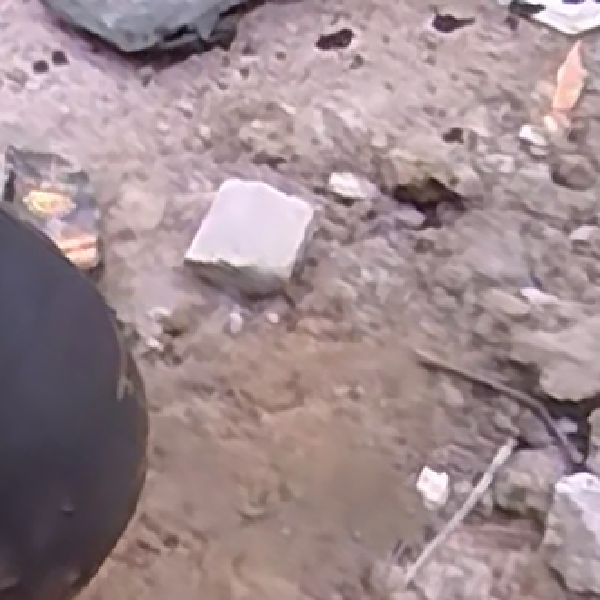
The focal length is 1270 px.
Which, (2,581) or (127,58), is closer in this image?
(2,581)

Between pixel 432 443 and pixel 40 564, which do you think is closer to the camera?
pixel 40 564

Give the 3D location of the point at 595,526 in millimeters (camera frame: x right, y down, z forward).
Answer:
(149, 114, 652)

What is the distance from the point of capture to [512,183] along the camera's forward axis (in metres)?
0.807

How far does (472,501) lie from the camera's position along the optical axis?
0.695 metres

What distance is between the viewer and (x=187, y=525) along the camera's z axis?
0.636 m

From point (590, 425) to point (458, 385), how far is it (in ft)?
0.238

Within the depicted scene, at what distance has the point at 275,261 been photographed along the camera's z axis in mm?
737

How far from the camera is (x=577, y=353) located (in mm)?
696

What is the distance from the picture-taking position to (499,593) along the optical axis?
68.5 cm

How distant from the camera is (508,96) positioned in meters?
0.865

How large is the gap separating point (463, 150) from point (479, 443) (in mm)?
199

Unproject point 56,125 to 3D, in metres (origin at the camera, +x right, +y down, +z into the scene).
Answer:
(-0.158, -0.113, 0.813)

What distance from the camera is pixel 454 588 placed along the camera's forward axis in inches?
26.37

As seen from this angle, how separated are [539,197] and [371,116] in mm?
125

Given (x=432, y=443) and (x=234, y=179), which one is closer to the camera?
(x=432, y=443)

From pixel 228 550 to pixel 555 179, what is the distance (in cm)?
33.7

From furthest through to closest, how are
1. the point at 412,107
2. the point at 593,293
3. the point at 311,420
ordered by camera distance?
the point at 412,107 → the point at 593,293 → the point at 311,420

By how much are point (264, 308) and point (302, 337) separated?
0.113 feet

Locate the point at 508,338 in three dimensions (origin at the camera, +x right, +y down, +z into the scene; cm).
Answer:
(11.5, 2.1, 70.5)

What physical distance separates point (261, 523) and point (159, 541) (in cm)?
5.1

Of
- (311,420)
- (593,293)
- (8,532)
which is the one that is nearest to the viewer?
(8,532)

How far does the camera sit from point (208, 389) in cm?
69.9
